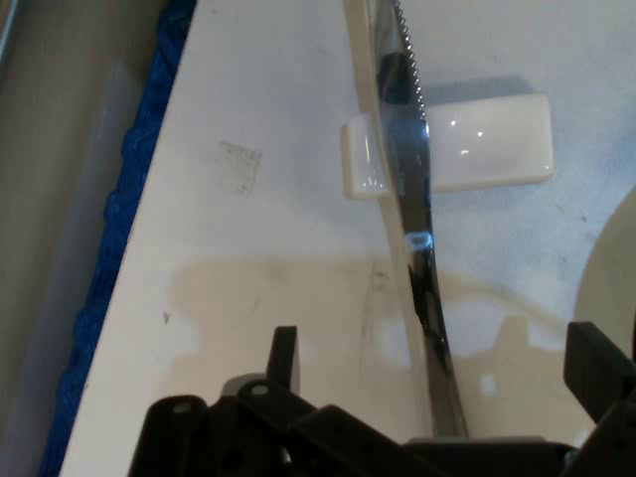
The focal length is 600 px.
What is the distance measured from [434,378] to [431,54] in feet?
0.423

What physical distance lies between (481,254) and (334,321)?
0.064 m

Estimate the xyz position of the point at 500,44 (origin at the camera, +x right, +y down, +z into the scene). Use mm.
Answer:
(72, -76, 239)

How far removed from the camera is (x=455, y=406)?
231 millimetres

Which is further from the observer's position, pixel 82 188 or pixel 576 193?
pixel 82 188

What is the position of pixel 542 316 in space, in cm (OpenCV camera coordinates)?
(8.5, 3.0, 23.0)

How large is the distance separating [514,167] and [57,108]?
12.75 inches

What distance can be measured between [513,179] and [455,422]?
9.4cm

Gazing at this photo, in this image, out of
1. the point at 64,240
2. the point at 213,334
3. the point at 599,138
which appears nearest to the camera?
the point at 599,138

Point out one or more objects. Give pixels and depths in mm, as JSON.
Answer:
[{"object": "knife", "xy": [427, 299], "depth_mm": 236}]

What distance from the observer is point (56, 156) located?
43.2 cm

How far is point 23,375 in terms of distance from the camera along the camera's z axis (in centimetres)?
47.8

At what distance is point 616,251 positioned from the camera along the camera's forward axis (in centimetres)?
22.7

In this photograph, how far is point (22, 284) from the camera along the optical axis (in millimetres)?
442

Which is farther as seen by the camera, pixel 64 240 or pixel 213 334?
pixel 64 240

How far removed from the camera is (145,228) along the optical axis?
26.1 centimetres

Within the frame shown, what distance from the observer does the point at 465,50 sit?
241mm

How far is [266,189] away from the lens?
0.826 feet
